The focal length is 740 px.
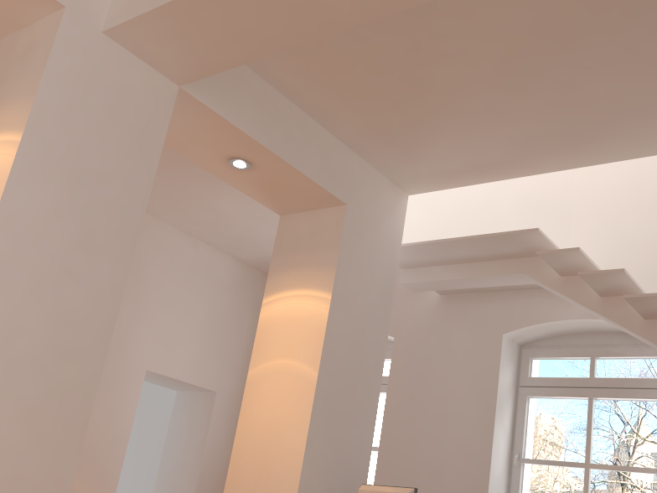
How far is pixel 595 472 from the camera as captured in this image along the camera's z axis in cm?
730

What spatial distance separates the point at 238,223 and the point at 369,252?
2018 mm

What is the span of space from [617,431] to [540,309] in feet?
7.18

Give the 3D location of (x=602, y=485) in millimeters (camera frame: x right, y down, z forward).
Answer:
(2732, 2382, 7201)

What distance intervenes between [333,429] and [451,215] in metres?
2.88

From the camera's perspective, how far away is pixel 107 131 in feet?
12.1

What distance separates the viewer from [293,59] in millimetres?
4360

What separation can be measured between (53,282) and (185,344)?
158 inches

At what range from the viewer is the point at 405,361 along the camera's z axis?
6.69 meters

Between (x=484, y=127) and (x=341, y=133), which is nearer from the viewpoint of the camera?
(x=484, y=127)

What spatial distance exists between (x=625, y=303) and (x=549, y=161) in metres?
1.10

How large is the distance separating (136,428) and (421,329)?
12.8 feet

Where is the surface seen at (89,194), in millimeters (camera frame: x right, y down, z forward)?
(-1127, -245, 3579)

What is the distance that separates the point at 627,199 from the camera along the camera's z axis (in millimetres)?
5947

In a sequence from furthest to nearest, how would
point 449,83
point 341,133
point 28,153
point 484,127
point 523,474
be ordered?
point 523,474
point 341,133
point 484,127
point 449,83
point 28,153

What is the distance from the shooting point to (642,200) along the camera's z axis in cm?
586

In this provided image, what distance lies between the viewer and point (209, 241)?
7.57 m

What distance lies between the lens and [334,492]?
4745 millimetres

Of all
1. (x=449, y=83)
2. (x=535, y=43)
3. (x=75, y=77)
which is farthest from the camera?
(x=449, y=83)

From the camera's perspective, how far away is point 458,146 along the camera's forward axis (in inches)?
195

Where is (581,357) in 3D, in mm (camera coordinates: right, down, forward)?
(2088, 917, 6024)

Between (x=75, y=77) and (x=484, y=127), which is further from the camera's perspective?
(x=484, y=127)

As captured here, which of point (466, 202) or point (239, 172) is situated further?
point (466, 202)
